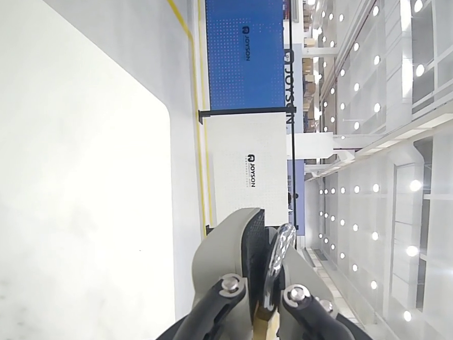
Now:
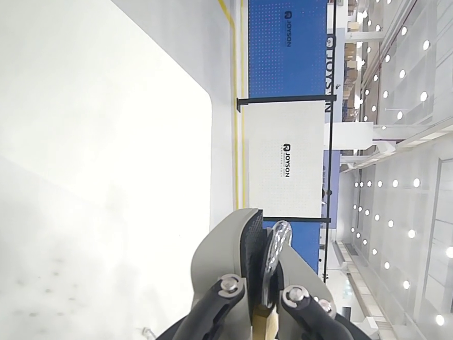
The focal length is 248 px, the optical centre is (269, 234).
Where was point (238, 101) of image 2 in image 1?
[200, 114]
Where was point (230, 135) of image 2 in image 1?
[193, 147]
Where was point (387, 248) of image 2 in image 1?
[353, 251]
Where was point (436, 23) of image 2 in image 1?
[385, 39]
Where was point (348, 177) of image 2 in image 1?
[313, 185]
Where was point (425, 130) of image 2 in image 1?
[381, 138]
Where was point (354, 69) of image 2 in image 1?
[312, 82]
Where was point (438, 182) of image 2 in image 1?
[395, 187]
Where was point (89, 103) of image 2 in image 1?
[35, 117]
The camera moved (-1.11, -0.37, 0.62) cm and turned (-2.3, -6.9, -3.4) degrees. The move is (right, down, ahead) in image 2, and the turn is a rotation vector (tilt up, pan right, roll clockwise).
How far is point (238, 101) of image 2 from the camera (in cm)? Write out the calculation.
Same point in image 1: (200, 114)
Lens distortion: small
With the camera's turn undone = (200, 114) rotated by (2.3, 6.9, 3.4) degrees = (238, 102)
Disparity in y = 102 − 101 = 1 px, too small to triangulate
Depth ≈ 286.0 cm
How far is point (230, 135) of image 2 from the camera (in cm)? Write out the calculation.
Same point in image 1: (193, 147)
Lens distortion: small
With the camera's turn undone = (193, 147) rotated by (2.3, 6.9, 3.4) degrees = (229, 135)
Disparity in x = 229 − 230 = -1 px, too small to triangulate
Depth ≈ 273.5 cm
